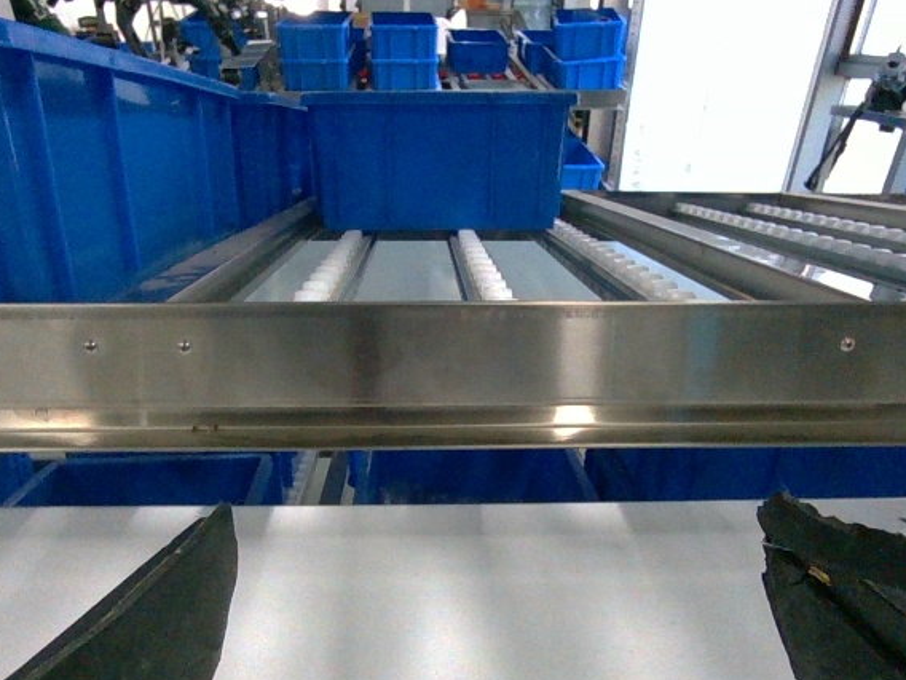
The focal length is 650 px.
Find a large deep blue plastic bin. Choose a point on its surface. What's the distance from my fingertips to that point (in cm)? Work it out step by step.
Where the fingertips would meet: at (492, 542), depth: about 10.0 cm
Large deep blue plastic bin: at (402, 158), depth: about 83.3 cm
Ahead = object depth - fingertip depth = 83.3 - 10.0 = 73.3 cm
Right of the fingertips: about -5.2 cm
Down from the fingertips: about -33.0 cm
Distance = sqrt(ahead^2 + right^2 + down^2) = sqrt(73.3^2 + (-5.2)^2 + (-33.0)^2) = 80.6 cm
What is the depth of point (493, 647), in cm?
38.4
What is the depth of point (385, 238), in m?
0.89
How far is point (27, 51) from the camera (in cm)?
35.1
